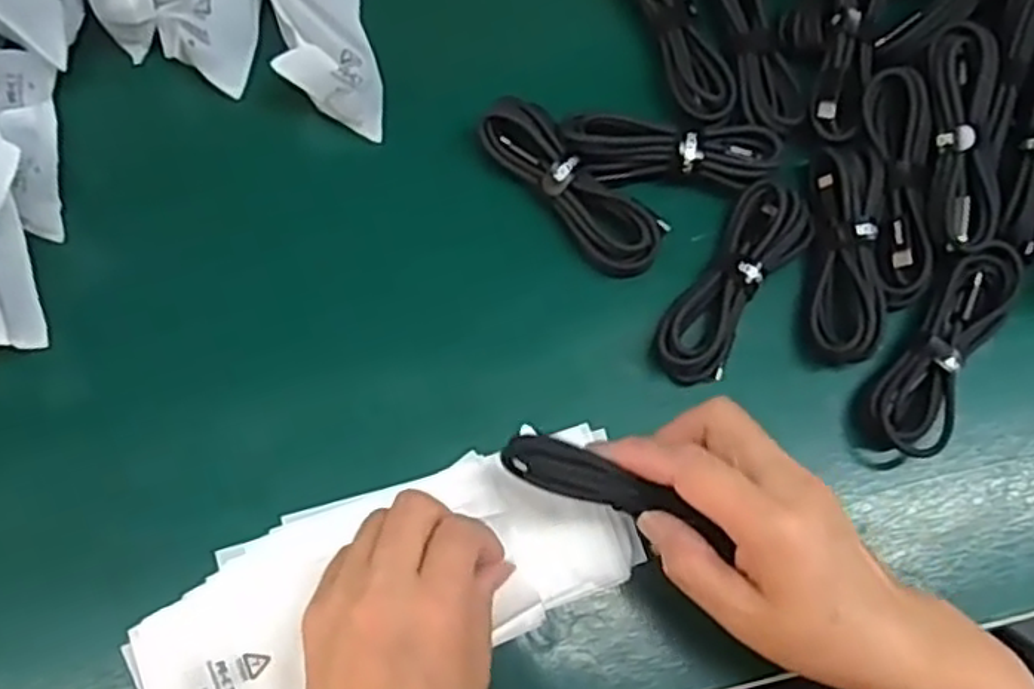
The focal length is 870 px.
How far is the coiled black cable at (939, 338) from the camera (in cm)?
42.3
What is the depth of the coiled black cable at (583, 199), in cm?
43.8
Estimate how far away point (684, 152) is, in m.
0.43
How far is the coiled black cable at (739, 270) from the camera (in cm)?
42.7
